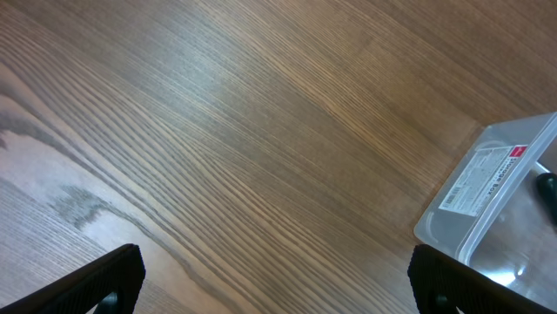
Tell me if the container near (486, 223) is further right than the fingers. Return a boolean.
true
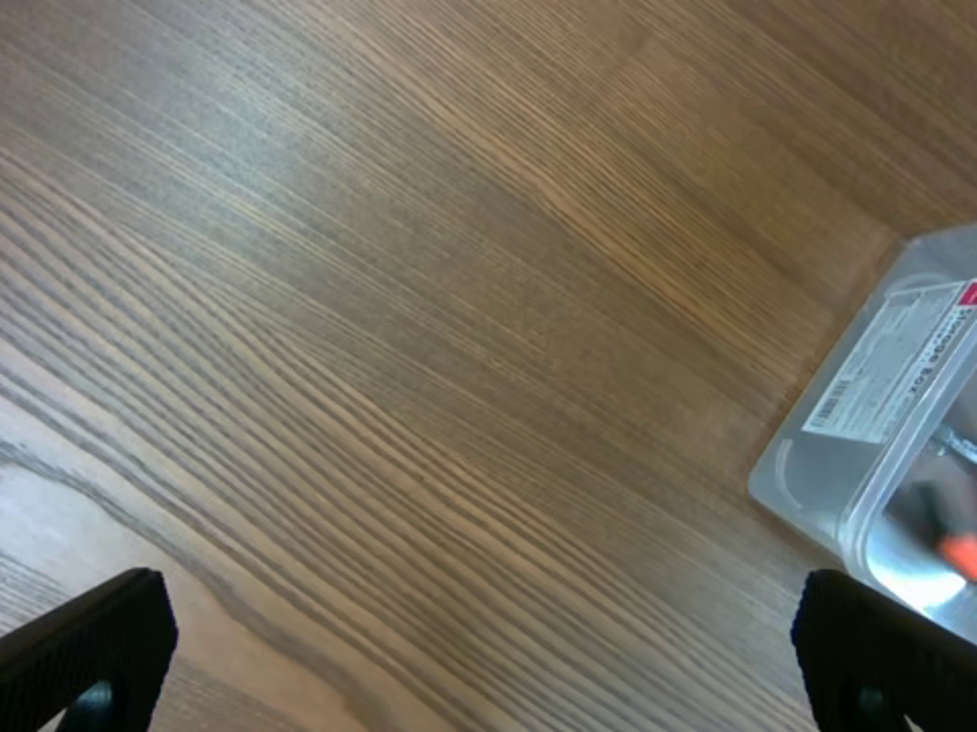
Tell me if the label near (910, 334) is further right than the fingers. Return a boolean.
true
